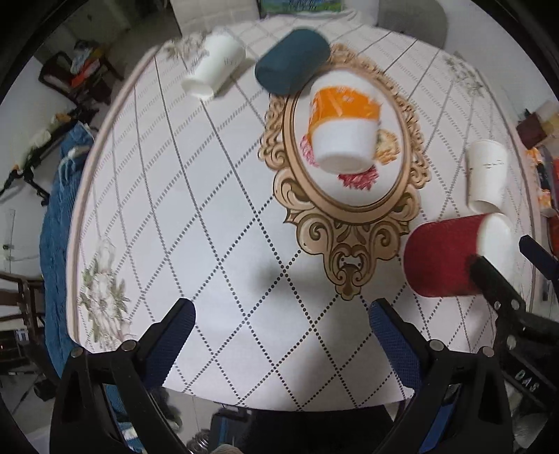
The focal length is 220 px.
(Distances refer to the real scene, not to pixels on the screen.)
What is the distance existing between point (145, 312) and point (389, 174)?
34.4 cm

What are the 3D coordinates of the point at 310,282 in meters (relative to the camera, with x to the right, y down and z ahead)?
(0.030, 0.046, 0.212)

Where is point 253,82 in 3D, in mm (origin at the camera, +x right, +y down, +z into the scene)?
(-41, -230, 257)

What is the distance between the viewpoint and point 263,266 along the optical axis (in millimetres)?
218

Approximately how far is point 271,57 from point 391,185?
224mm

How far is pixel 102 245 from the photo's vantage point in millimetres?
240

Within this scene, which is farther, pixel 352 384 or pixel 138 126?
pixel 138 126

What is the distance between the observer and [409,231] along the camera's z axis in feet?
0.697

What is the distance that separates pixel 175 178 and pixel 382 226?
254mm

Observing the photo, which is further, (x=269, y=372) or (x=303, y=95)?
(x=303, y=95)

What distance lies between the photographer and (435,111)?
233 millimetres

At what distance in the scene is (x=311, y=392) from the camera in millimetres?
192

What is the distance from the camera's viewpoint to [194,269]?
0.223 meters

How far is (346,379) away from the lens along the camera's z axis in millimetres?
192

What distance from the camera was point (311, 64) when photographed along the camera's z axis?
223 mm

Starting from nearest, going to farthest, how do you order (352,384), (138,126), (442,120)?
(352,384) < (442,120) < (138,126)

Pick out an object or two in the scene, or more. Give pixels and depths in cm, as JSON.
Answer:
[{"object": "red cup", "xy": [447, 256], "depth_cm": 14.1}]

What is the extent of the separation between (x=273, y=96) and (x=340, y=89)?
0.115 meters
